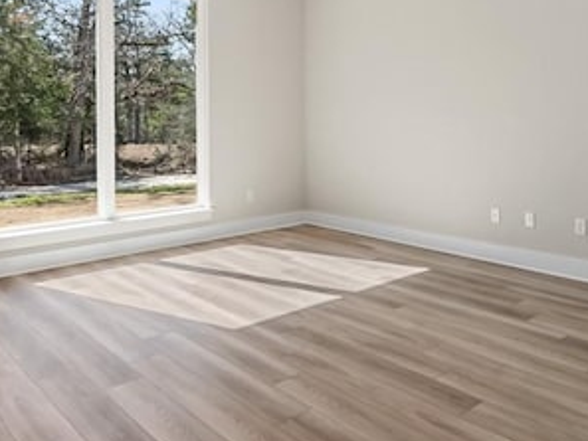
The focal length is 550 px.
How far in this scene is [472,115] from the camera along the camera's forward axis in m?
4.53

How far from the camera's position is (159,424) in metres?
2.39

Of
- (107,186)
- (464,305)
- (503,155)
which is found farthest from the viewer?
(107,186)

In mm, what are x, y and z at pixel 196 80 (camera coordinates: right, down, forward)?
(-956, -1446, 5689)

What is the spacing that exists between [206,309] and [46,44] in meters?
2.82

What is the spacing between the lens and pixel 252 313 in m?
3.61

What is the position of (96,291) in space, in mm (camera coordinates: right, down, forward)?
(-1346, 473, 4193)

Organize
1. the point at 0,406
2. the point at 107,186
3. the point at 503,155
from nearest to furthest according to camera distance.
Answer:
the point at 0,406 → the point at 503,155 → the point at 107,186

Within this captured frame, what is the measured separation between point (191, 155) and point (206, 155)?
0.17 m

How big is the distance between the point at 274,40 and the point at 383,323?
3.83 m

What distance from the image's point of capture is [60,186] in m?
5.12

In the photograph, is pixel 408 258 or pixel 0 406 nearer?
pixel 0 406

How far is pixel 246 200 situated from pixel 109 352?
123 inches

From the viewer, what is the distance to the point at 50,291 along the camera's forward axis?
425 cm

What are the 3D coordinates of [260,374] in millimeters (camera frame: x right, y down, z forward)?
(-137, 717, 2757)

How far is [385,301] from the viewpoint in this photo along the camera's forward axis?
369 centimetres

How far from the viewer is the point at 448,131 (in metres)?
4.77

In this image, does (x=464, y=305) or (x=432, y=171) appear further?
(x=432, y=171)

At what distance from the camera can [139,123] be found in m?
5.42

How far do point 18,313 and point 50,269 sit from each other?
1090mm

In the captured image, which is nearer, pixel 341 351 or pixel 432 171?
pixel 341 351

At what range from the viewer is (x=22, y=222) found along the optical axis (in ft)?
16.4

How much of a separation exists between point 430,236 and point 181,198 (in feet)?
8.32
